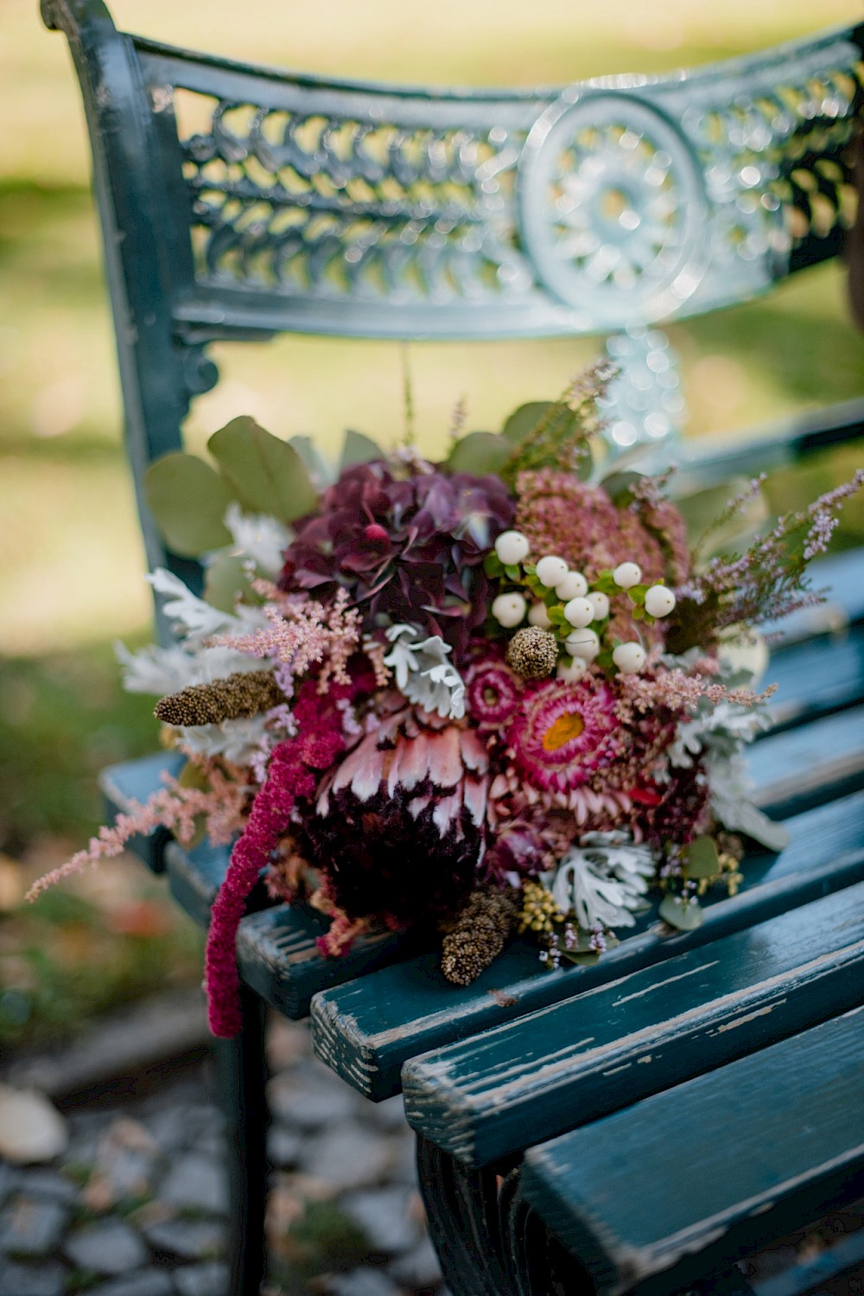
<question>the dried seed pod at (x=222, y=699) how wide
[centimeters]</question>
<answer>2.2</answer>
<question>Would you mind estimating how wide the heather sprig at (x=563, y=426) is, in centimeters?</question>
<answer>3.4</answer>
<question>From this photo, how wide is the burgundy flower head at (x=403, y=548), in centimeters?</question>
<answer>10.6</answer>
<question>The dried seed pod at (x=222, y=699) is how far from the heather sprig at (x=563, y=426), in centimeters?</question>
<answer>25.6</answer>
